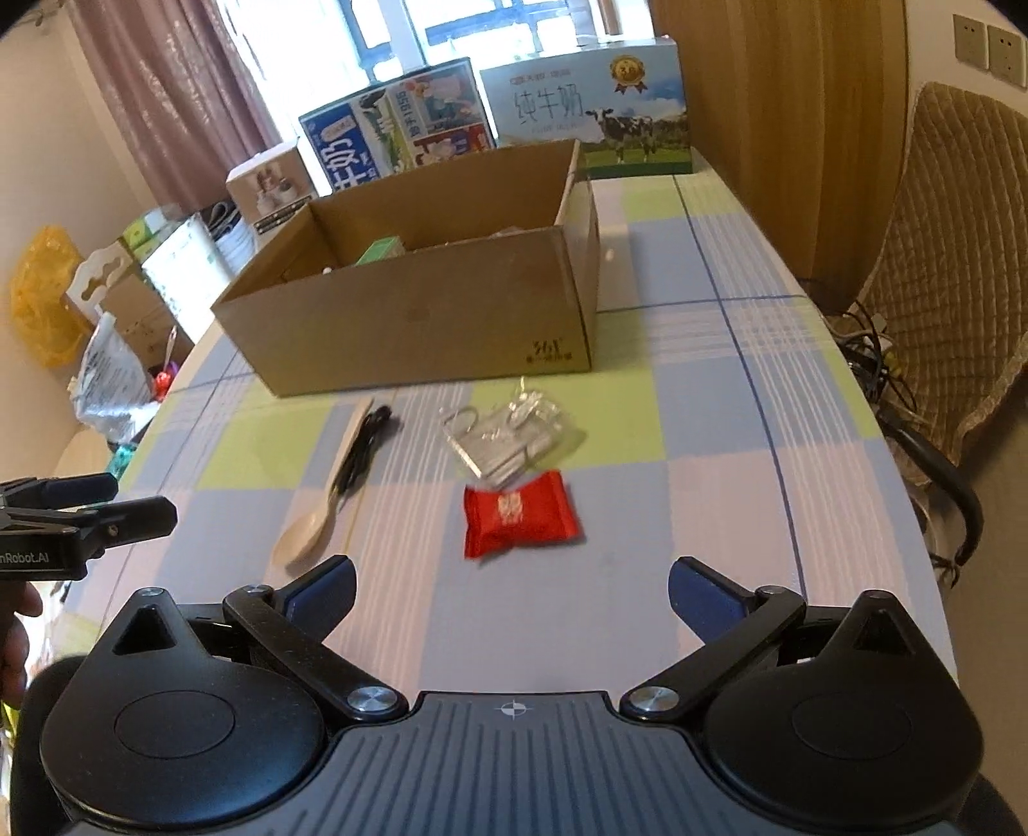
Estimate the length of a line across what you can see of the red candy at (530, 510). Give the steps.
Actual size ≈ 6.3 cm
Edge pixels: (467, 523), (569, 503)
Size in the image = √((569 - 467)² + (523 - 503)²) = 104 px
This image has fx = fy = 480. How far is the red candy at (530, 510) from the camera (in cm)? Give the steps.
Depth = focal length × actual size / size in the image = 480 × 6.3 / 104 = 29.1 cm
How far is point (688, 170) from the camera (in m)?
0.571
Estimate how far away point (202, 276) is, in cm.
119.5
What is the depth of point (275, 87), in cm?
118.3
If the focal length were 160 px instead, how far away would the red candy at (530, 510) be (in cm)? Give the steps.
Depth = focal length × actual size / size in the image = 160 × 6.3 / 104 = 9.7 cm
